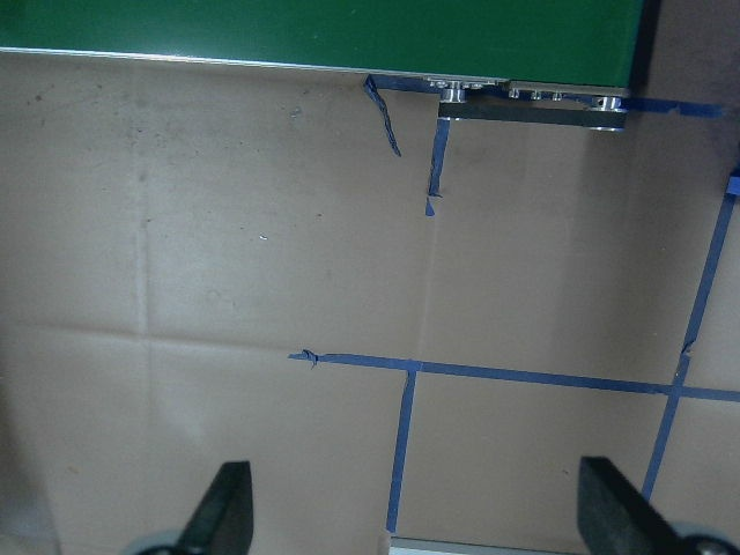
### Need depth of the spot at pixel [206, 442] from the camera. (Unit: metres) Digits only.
0.525

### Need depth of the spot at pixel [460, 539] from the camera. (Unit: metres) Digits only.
0.544

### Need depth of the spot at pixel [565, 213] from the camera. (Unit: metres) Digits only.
0.446

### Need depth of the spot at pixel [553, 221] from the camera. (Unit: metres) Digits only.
0.448

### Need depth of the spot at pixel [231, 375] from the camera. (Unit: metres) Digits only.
0.503

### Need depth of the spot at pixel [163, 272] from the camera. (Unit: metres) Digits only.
0.477

